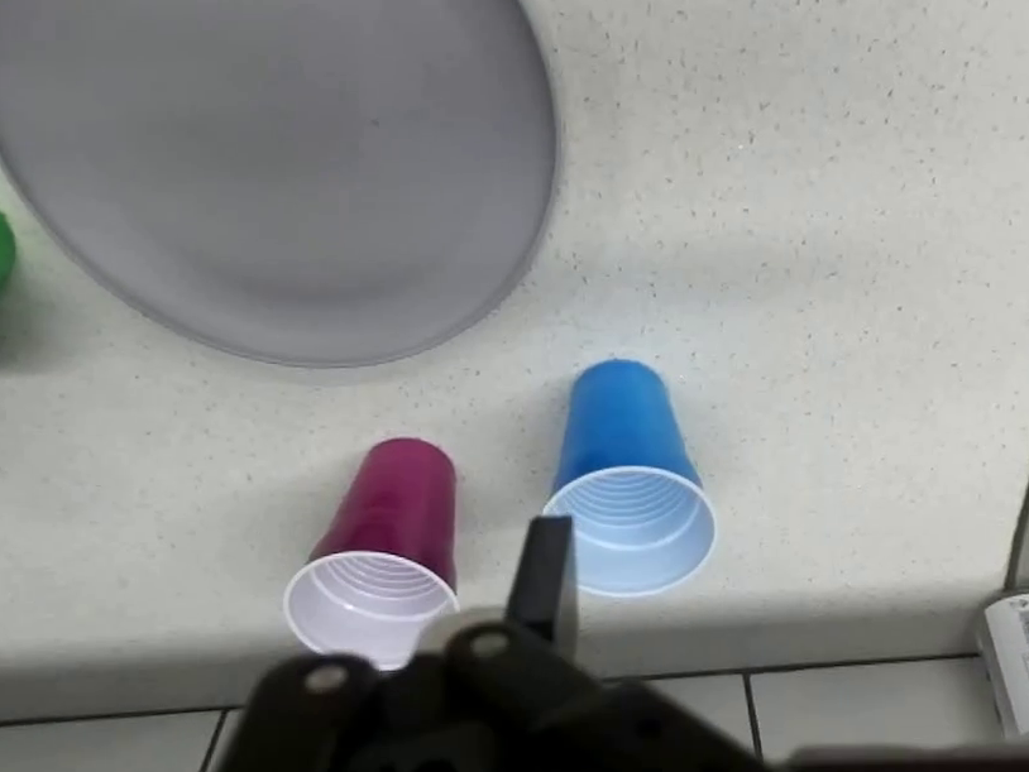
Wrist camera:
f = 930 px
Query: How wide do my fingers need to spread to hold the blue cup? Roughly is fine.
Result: About 8cm.
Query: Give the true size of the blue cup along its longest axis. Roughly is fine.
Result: About 13cm.
